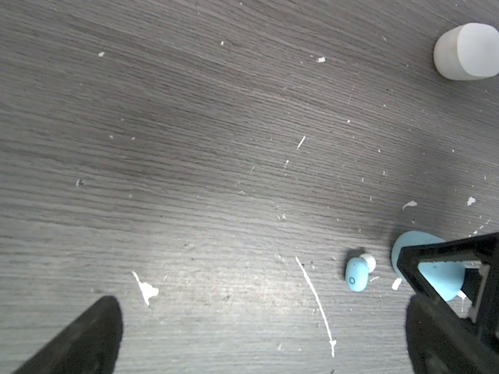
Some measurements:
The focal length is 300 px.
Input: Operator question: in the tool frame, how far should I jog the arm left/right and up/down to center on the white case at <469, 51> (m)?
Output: Right: 0.168 metres, then up: 0.045 metres
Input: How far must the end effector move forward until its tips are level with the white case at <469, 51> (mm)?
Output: 176 millimetres
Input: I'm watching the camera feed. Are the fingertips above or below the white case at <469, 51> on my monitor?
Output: Below
